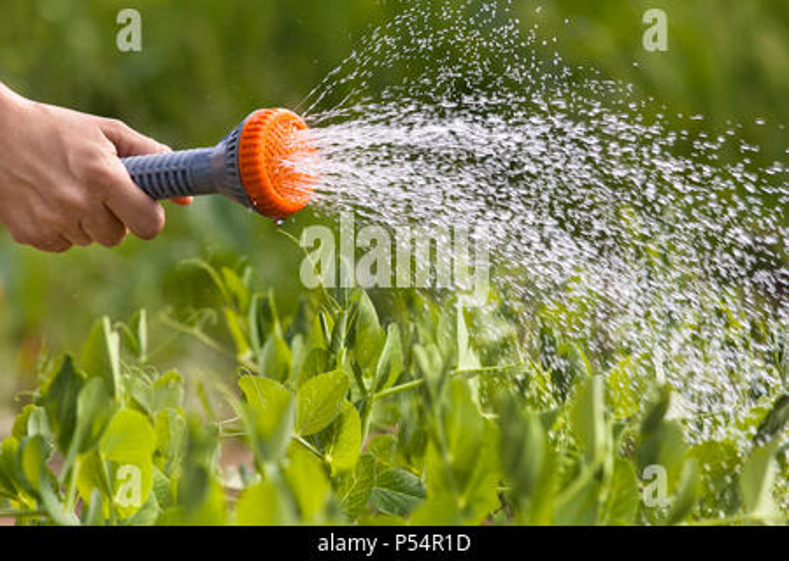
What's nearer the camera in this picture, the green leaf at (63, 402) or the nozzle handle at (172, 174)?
the green leaf
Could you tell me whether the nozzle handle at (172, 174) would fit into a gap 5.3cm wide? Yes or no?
yes
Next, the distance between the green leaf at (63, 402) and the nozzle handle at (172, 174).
428mm
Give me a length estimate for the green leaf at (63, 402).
49mm
